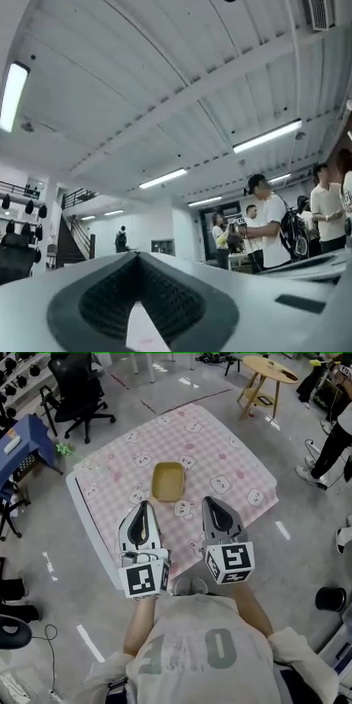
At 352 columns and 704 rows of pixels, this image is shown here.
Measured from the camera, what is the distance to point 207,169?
13.697 feet

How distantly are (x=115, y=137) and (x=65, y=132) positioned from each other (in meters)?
0.924

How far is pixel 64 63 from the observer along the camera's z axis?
4.082 ft

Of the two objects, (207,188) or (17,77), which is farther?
(207,188)

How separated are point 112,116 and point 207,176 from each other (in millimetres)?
3352

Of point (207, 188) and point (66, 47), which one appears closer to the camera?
point (66, 47)

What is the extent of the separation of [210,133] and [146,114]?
1.292 meters

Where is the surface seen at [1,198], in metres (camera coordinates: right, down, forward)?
(-2.983, 0.400, 1.629)

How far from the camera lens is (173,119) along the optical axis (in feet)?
8.095

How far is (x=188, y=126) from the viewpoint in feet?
8.787

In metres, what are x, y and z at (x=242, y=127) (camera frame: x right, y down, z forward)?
(1.272, -0.907, 2.889)

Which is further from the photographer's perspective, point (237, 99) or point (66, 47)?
point (237, 99)

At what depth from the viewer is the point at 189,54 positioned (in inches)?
61.22

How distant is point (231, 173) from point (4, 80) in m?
5.388

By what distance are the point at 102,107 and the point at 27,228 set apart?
2470 mm

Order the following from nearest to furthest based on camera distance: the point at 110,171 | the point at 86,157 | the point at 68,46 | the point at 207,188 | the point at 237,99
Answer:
1. the point at 68,46
2. the point at 237,99
3. the point at 86,157
4. the point at 110,171
5. the point at 207,188

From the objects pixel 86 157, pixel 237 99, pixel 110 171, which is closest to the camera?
pixel 237 99

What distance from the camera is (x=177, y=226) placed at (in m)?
5.417

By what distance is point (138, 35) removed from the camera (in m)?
1.250

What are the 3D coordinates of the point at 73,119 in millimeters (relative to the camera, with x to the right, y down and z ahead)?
(-1572, -931, 2015)

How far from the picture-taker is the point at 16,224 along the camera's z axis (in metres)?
1.800

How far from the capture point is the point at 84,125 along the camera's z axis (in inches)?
86.39

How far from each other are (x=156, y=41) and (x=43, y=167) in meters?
3.612
